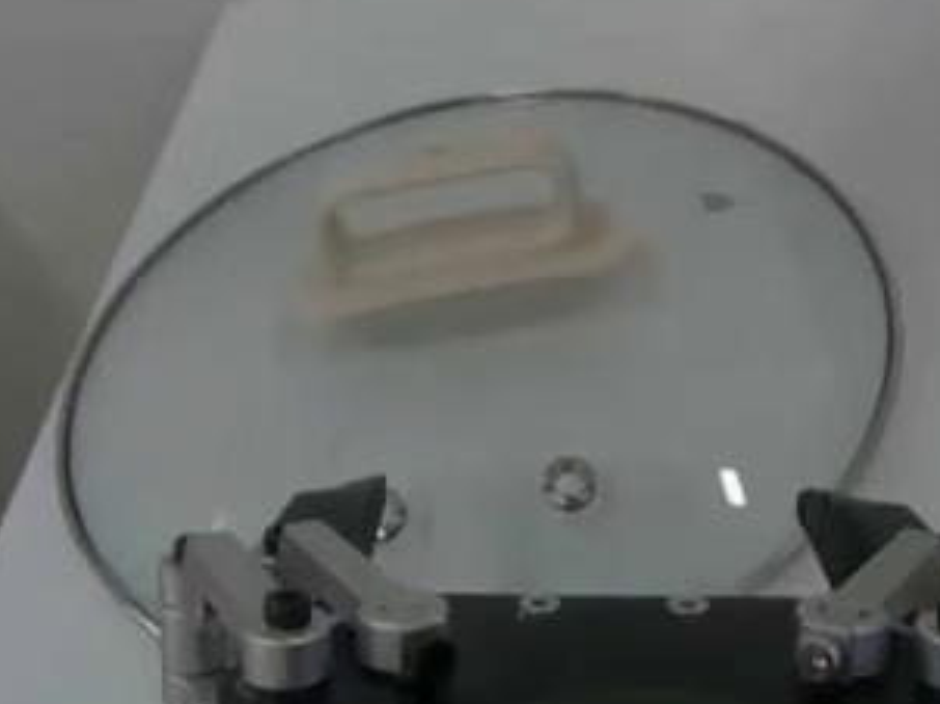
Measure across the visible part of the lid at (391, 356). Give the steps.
Physical span ≈ 27.9 cm
Opposite edges: (73, 374), (893, 328)
Span in pixels = √((893 − 73)² + (374 − 328)²) = 821 px
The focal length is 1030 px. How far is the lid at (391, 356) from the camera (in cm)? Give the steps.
Distance = focal length × physical span ÷ span in pixels = 1030 × 27.9 ÷ 821 = 35.0 cm
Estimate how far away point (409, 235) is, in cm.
33.1
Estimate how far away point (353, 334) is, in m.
0.353
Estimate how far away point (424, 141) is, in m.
0.438
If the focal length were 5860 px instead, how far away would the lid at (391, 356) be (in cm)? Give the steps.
Distance = focal length × physical span ÷ span in pixels = 5860 × 27.9 ÷ 821 = 199.1 cm
